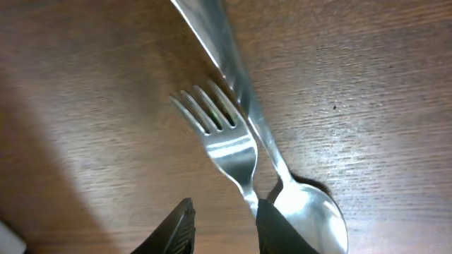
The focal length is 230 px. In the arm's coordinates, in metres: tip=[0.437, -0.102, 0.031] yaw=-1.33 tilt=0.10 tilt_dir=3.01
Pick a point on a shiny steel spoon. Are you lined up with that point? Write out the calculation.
Shiny steel spoon: at (309, 209)
Going straight down, the gripper lands at: (226, 156)
Gap right in the image ~ 0.052 m
Gap up in the image ~ -0.036 m
Image right, in the arm's axes = (cos(yaw), sin(yaw)) = (cos(-1.33), sin(-1.33)) = (0.238, -0.971)
Image up, in the arm's axes = (-sin(yaw), cos(yaw)) = (0.971, 0.238)
Move = gap right * image right + gap up * image up = 0.052 * (0.238, -0.971) + (-0.036) * (0.971, 0.238) = (-0.023, -0.059) m
Goal = tip + move = (0.437, -0.102) + (-0.023, -0.059) = (0.414, -0.161) m
Length of the move = sqrt((-0.023)**2 + (-0.059)**2) = 0.063 m
Lined up (within 0.02 m)? 0.063 >= 0.02, so no
